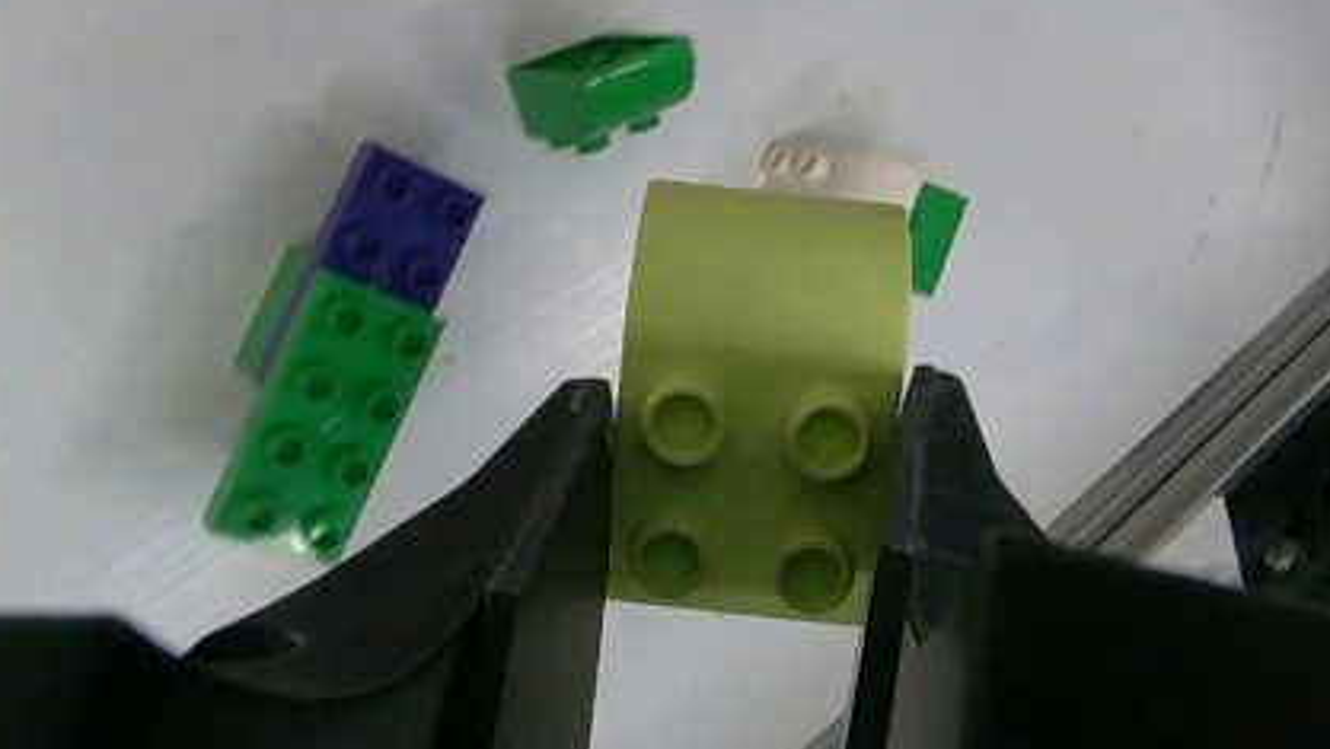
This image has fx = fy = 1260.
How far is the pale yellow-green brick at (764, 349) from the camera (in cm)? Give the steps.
Actual size: about 4.9 cm
Edge pixels: (741, 612), (779, 193)
Size in pixels = sqrt((779 - 741)^2 + (612 - 193)^2) = 421 px
Depth = focal length * actual size / size in pixels = 1260 * 4.9 / 421 = 14.7 cm
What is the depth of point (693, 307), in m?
0.139
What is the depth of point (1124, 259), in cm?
48.3
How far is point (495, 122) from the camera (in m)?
0.335
